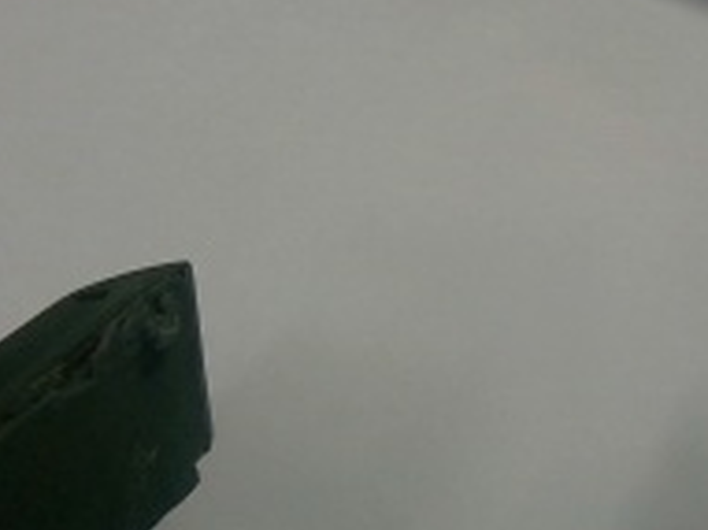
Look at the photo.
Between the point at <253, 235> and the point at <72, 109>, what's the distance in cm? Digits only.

7.0

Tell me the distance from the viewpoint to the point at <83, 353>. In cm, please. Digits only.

7.9

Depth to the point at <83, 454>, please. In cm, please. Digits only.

7.6

